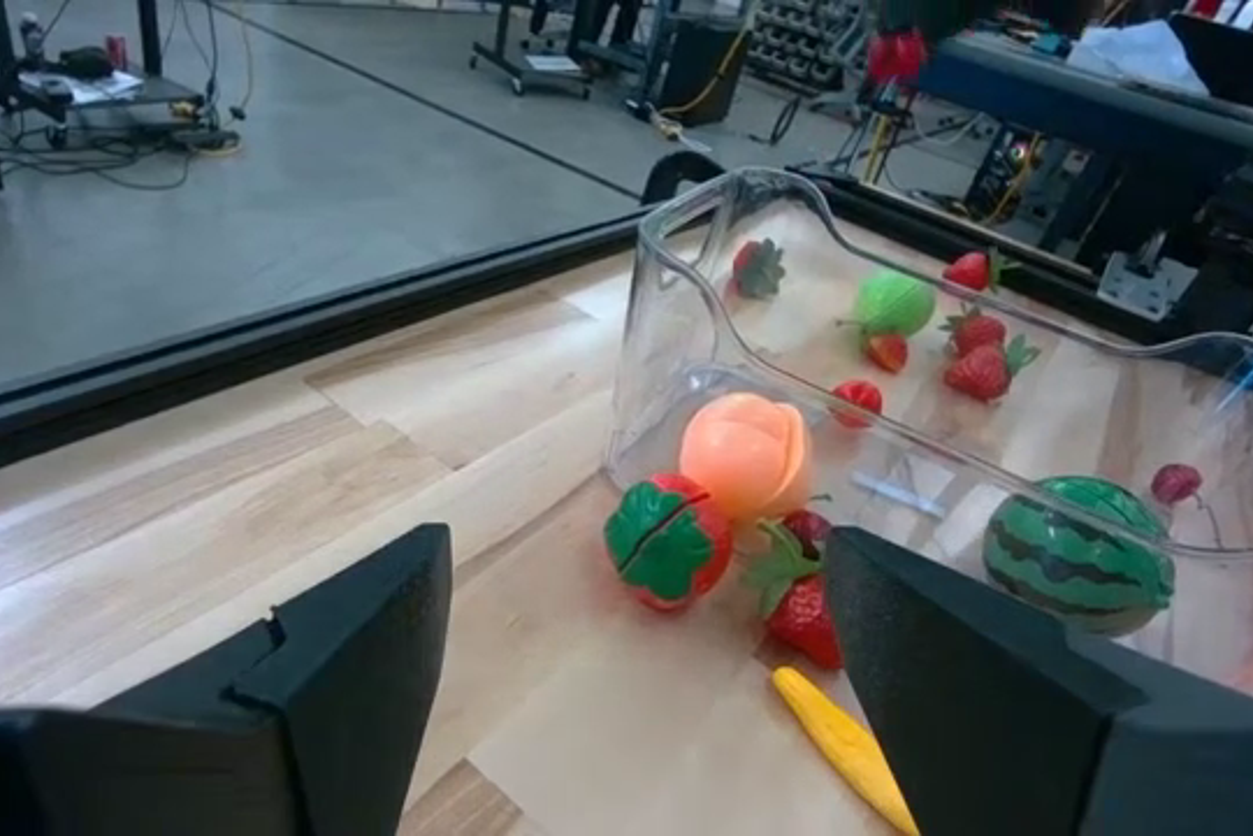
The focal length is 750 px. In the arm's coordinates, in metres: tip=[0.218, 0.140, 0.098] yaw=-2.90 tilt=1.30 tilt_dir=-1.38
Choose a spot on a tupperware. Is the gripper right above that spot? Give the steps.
Tupperware: at (681, 303)
Going straight down, the gripper lands: below the picture
Gap right in the picture: about 0.036 m
Gap up in the picture: about 0.170 m
Picture right, in the arm's axes = (cos(yaw), sin(yaw)) = (cos(-2.90), sin(-2.90)) = (-0.971, -0.239)
Picture up, in the arm's axes = (-sin(yaw), cos(yaw)) = (0.239, -0.971)
Move = gap right * picture right + gap up * picture up = 0.036 * (-0.971, -0.239) + 0.170 * (0.239, -0.971) = (0.006, -0.174) m
Target = tip + move = (0.218, 0.140) + (0.006, -0.174) = (0.224, -0.034) m
Length of the move = sqrt(0.006^2 + (-0.174)^2) = 0.174 m
Lined up (within 0.02 m)? 0.174 >= 0.02, so no
